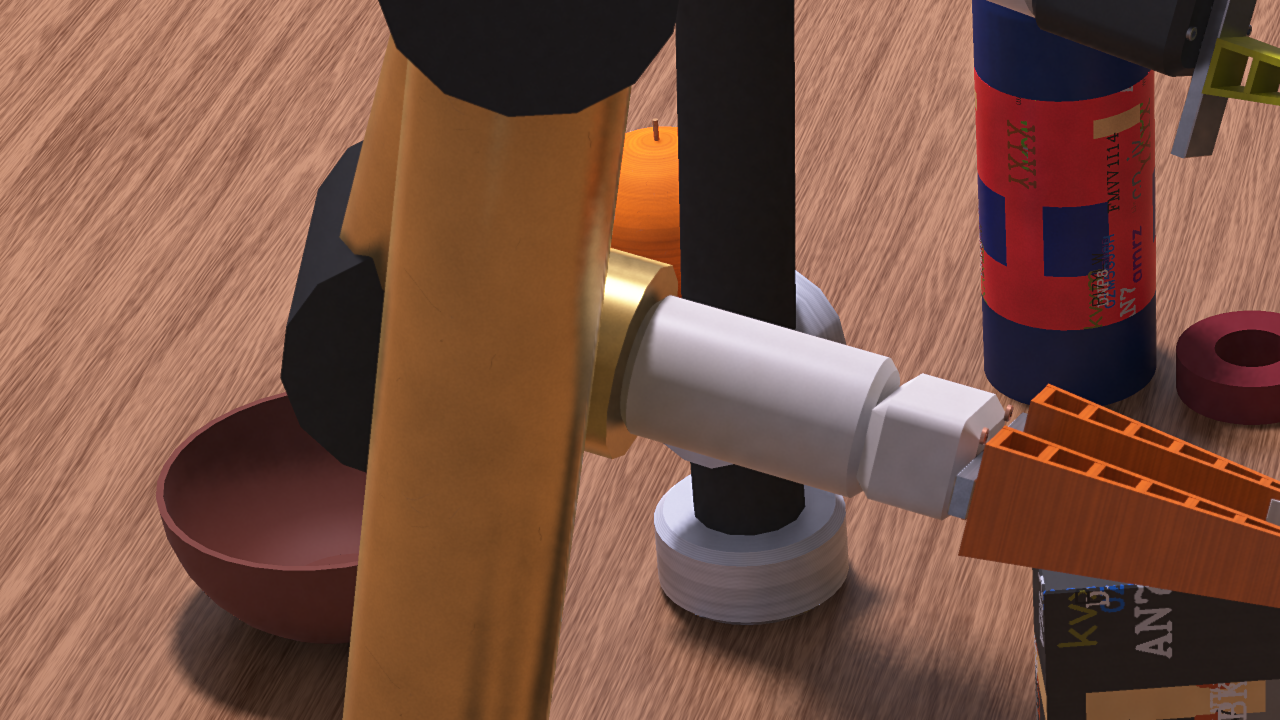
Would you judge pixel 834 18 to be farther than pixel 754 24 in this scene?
Yes

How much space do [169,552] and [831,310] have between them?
310mm

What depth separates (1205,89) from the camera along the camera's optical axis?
1.401 meters

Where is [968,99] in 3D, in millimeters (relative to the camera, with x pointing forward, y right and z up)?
(2034, 164, 130)

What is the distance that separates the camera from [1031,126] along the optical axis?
170.7 centimetres

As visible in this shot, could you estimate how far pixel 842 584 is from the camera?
5.475 ft

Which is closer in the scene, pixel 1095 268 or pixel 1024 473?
pixel 1024 473

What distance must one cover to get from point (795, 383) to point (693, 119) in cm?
37.9

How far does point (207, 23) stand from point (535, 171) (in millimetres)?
1124

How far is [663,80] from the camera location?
2.076 metres

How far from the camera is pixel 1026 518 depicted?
1147mm

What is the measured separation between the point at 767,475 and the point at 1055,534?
486 mm

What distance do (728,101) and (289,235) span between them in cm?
47.1

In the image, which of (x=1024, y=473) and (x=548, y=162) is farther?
(x=1024, y=473)

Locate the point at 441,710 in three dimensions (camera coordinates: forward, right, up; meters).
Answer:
(1.164, -0.057, -0.100)

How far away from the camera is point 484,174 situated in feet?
3.530

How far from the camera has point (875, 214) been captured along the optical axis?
1.938 meters

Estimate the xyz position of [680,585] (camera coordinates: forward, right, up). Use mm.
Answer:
(1650, 16, -91)

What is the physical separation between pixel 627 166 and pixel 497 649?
706mm

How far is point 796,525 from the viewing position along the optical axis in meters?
1.645

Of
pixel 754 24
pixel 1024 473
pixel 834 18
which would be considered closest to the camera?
pixel 1024 473

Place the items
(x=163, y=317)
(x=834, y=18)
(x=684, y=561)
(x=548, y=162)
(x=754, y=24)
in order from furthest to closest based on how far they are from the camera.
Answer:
(x=834, y=18)
(x=163, y=317)
(x=684, y=561)
(x=754, y=24)
(x=548, y=162)

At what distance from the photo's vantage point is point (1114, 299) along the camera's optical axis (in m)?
1.749
